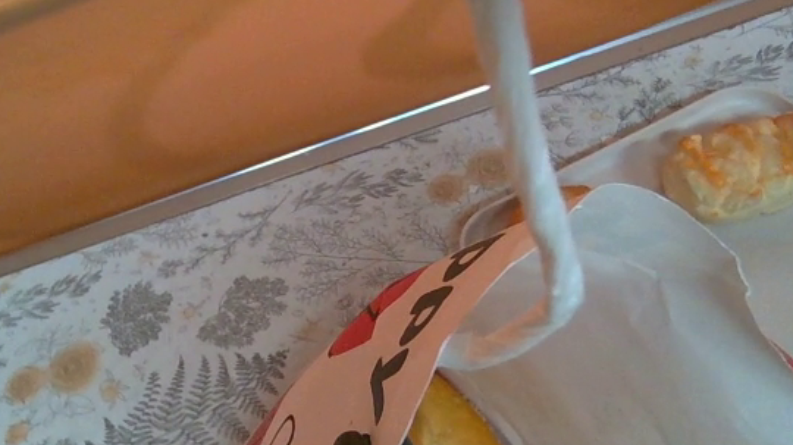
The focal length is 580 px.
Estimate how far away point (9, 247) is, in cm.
53.0
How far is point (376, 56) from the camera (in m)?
0.471
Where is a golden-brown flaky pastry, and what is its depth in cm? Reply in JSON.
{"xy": [765, 165], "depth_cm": 35.6}
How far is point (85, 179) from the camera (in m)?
0.493
